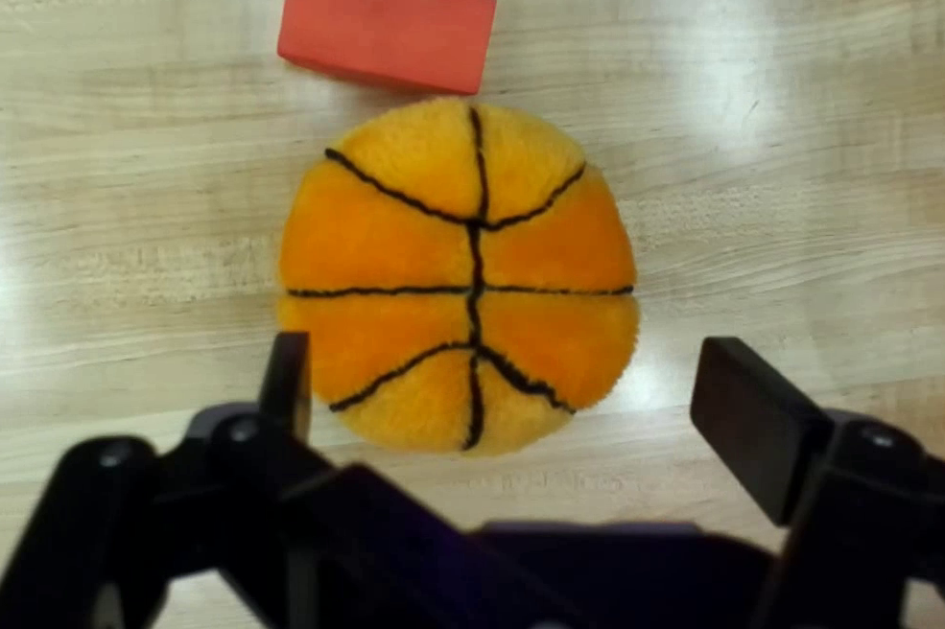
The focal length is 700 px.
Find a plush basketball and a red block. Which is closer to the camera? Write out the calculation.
Plush basketball: at (457, 263), depth ≈ 22.3 cm
Red block: at (376, 28), depth ≈ 27.0 cm
Depths: 22.3 < 27.0
Closer: plush basketball
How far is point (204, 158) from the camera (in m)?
0.316
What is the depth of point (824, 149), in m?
0.330
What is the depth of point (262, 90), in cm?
31.1
